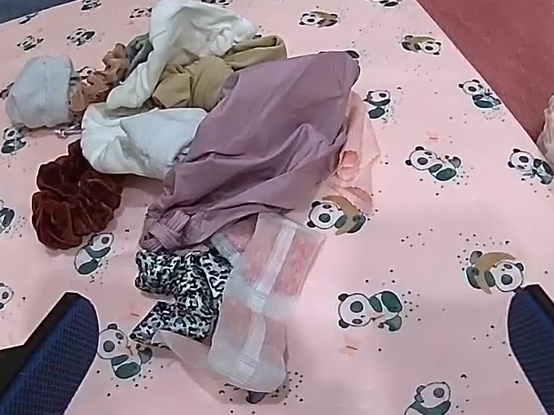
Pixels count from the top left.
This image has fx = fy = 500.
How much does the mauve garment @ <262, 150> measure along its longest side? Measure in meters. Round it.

0.13m.

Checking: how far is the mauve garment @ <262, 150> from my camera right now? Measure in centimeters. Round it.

26cm.

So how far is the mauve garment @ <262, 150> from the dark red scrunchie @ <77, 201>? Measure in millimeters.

128mm.

